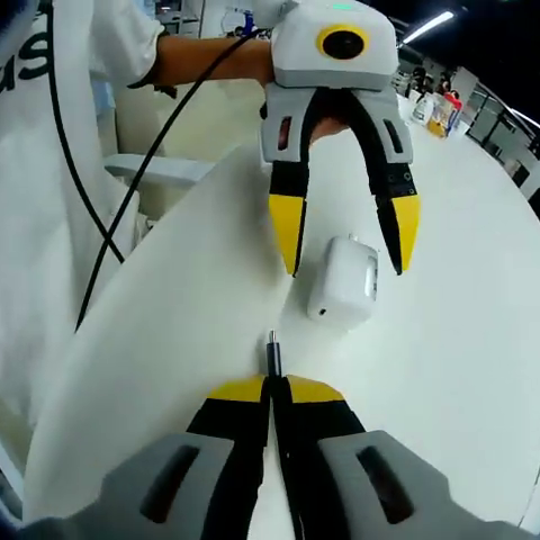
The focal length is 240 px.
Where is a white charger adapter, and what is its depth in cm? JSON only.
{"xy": [342, 300], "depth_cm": 12.8}
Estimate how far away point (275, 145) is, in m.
0.133
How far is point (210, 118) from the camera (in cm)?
177.8
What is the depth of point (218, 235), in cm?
18.2
